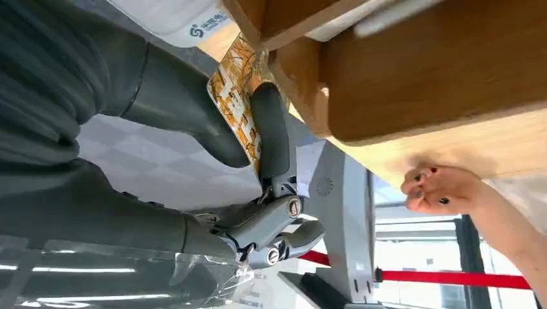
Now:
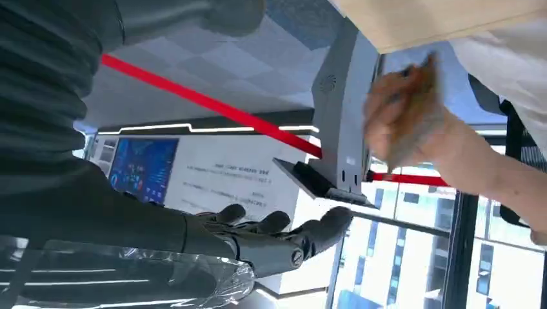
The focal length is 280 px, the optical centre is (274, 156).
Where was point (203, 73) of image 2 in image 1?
[191, 171]
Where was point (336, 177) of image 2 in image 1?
[349, 289]
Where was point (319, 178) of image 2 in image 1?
[331, 292]
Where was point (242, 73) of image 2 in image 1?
[231, 168]
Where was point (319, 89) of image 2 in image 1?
[316, 192]
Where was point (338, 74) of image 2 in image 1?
[333, 176]
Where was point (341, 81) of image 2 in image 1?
[338, 183]
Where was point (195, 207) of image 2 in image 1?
out of view
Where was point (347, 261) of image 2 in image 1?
out of view
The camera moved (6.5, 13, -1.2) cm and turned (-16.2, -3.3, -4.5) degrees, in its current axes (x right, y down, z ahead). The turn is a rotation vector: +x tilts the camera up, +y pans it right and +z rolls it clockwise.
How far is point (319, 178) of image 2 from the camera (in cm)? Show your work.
Match in image 1: (331, 292)
Lens distortion: small
Without the rotation = (331, 292) rotated by (16.2, 3.3, 4.5) degrees = (335, 209)
Shift in y = 209 - 178 = 31 px
Pixels from centre = 209 - 156 = 53 px
Depth = (focal length * move down - pixels from centre * move ahead) / shift = (280 * 13 - 53 * (-1.2)) / 31 = (3640 - (-63.6)) / 31 = 3703.6 / 31 = 119.5 cm
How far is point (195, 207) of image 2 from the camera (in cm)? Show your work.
Match in image 1: out of view, so can't triangulate
Depth ~ 439.0 cm
